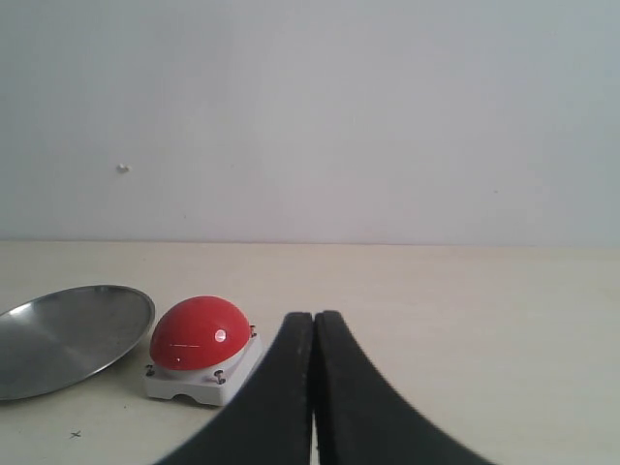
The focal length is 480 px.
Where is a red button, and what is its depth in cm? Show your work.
Location: (201, 331)
Endpoints: (153, 333), (250, 333)
Size in pixels = 250 - 153 = 97 px
Physical size: about 8.7 cm
Depth = focal length * physical size / size in pixels = 480 * 8.7 / 97 = 43.1 cm
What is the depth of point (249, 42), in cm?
63.4
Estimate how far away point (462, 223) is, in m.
0.68
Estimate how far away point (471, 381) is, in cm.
42.8
